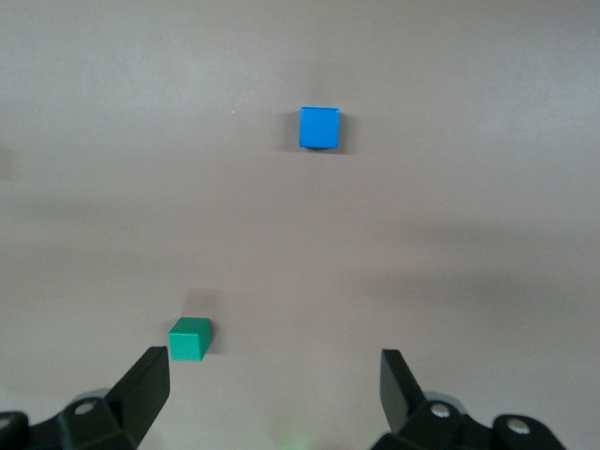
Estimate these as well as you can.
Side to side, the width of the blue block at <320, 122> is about 5 cm.
